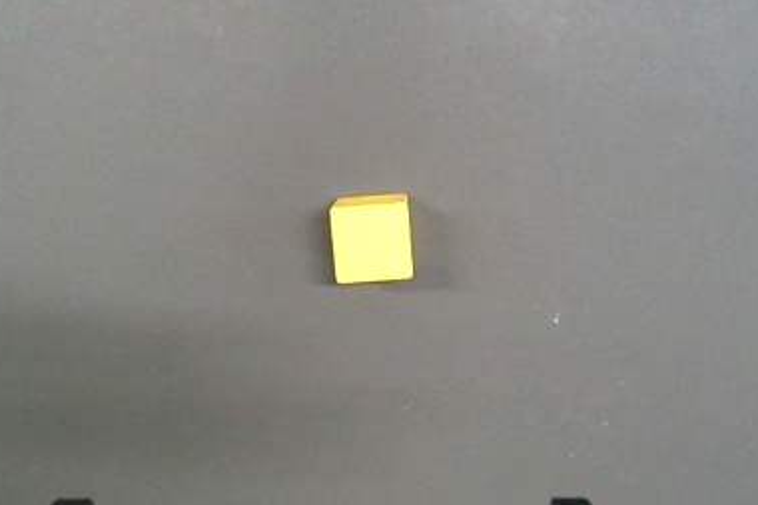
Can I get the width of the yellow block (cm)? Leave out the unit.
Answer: 4.9
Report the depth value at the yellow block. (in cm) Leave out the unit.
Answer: 49.7
